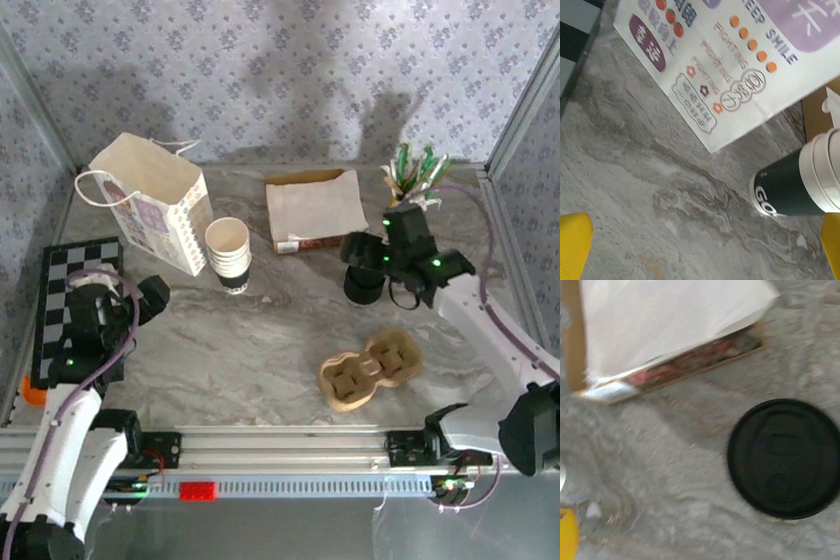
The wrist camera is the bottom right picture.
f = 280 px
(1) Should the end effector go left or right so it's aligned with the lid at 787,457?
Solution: Right for the lid at 787,457.
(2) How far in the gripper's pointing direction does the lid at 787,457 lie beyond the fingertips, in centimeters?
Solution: Something like 9.4 cm.
